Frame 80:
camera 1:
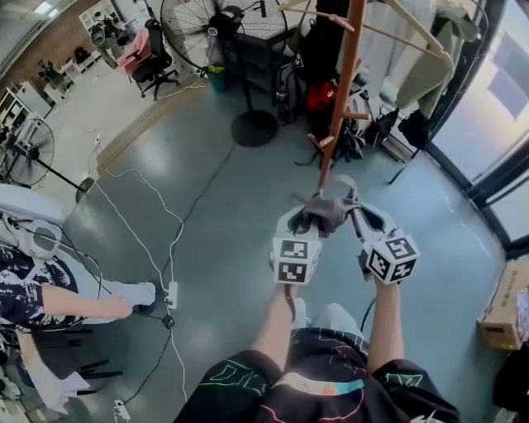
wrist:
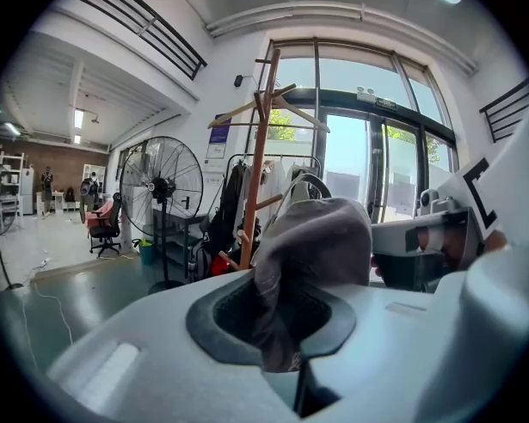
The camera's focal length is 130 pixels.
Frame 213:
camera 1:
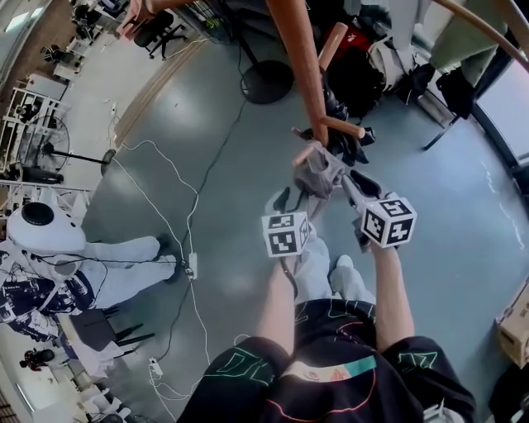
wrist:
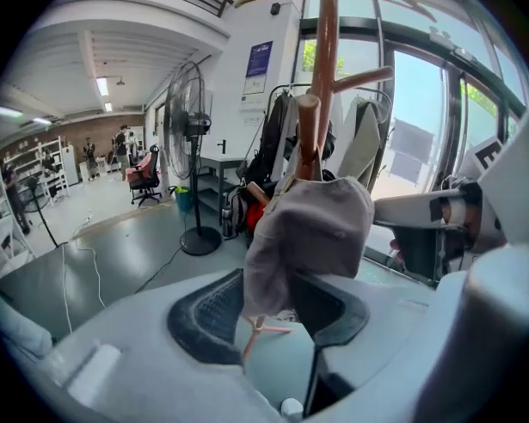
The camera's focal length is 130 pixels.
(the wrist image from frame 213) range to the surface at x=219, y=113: 4.7 ft
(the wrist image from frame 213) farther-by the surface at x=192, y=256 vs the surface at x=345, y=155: 1.3 ft
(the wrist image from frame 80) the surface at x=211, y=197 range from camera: 5.2 ft
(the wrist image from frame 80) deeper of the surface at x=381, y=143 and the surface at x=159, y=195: the surface at x=381, y=143
